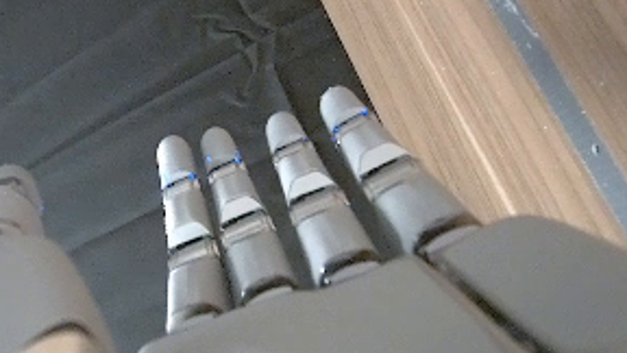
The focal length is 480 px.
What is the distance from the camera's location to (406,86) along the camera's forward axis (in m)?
0.397

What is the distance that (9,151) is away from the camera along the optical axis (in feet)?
1.627

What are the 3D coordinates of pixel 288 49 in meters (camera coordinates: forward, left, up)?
(0.515, 0.030, 0.122)

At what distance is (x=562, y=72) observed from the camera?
0.739 feet

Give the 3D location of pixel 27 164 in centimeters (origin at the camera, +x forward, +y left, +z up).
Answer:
(49.3, 32.6, 1.2)

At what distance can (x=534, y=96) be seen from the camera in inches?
9.80

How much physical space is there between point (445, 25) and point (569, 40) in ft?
0.304

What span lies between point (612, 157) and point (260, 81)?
34.4 cm

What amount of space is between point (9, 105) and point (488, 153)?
49.5 cm

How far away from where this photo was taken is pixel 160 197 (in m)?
0.489

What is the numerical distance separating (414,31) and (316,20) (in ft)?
0.674

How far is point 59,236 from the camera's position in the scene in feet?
1.580

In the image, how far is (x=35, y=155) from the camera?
49.5cm

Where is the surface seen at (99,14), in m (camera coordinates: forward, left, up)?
(0.524, 0.251, 0.176)

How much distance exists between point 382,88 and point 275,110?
0.360ft

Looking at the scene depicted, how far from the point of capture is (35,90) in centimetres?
50.8

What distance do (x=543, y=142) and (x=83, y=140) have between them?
42.9 cm

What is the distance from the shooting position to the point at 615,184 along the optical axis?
227mm
